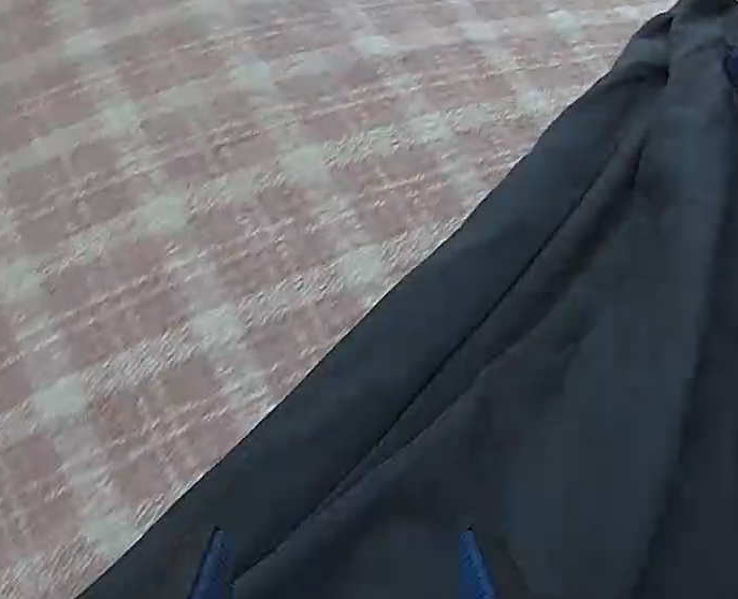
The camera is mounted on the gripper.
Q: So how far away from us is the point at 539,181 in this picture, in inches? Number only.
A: 8.4
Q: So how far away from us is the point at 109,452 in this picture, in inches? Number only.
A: 6.1
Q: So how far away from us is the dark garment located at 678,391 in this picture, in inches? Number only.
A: 7.6
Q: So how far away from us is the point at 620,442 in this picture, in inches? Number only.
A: 7.1
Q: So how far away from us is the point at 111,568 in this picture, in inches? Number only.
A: 5.5
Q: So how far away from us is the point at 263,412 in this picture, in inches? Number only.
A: 6.6
